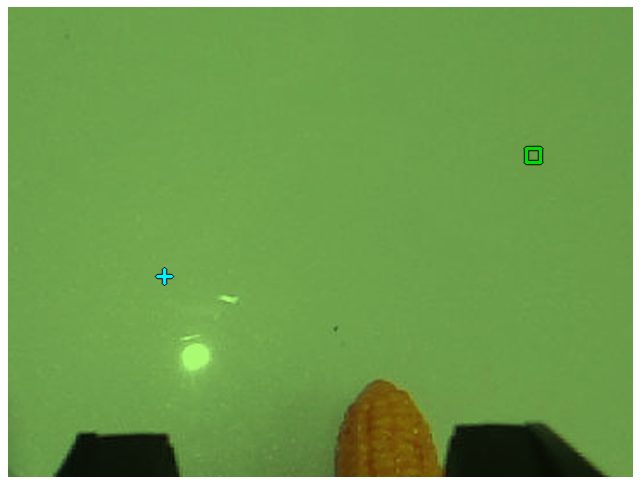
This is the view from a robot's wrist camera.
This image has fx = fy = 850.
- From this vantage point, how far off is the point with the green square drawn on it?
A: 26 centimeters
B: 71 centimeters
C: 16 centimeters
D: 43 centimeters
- D
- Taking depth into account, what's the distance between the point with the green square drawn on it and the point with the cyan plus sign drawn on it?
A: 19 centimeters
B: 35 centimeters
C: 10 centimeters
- A
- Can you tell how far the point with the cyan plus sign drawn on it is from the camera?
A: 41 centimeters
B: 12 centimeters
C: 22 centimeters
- A
